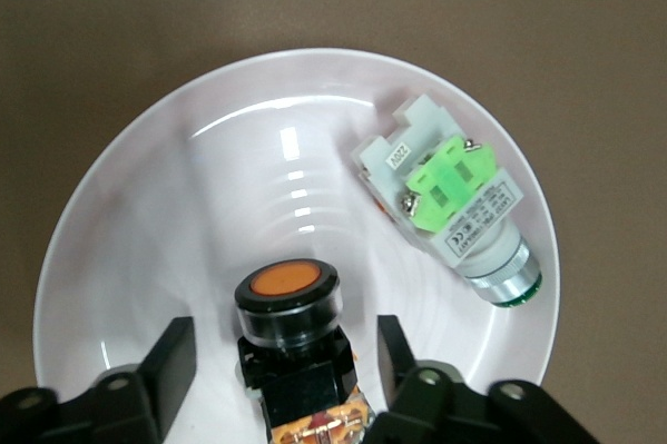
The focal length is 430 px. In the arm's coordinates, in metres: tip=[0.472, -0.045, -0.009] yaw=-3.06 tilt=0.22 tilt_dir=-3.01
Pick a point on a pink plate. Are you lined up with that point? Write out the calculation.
Pink plate: at (155, 210)
Spot straight below the gripper: (284, 335)
Error right in the image ≈ -0.043 m
Error up in the image ≈ 0.052 m
Image right, in the arm's axes = (cos(yaw), sin(yaw)) = (cos(-3.06), sin(-3.06)) = (-0.997, -0.082)
Image up, in the arm's axes = (-sin(yaw), cos(yaw)) = (0.082, -0.997)
Move = error right × image right + error up × image up = -0.043 × (-0.997, -0.082) + 0.052 × (0.082, -0.997) = (0.047, -0.048) m
New position = tip + move = (0.472, -0.045) + (0.047, -0.048) = (0.519, -0.093) m
Length of the move = √(0.047² + (-0.048)²) = 0.067 m
Lined up (within 0.02 m)? 0.067 ≥ 0.02, so no
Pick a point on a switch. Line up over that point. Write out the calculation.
Switch: at (288, 316)
Spot straight below the gripper: (284, 335)
Error right in the image ≈ -0.003 m
Error up in the image ≈ 0.021 m
Image right, in the arm's axes = (cos(yaw), sin(yaw)) = (cos(-3.06), sin(-3.06)) = (-0.997, -0.082)
Image up, in the arm's axes = (-sin(yaw), cos(yaw)) = (0.082, -0.997)
Move = error right × image right + error up × image up = -0.003 × (-0.997, -0.082) + 0.021 × (0.082, -0.997) = (0.005, -0.021) m
New position = tip + move = (0.472, -0.045) + (0.005, -0.021) = (0.477, -0.066) m
Length of the move = √(0.005² + (-0.021)²) = 0.022 m
Lined up before moving (within 0.02 m)? 0.022 ≥ 0.02, so no
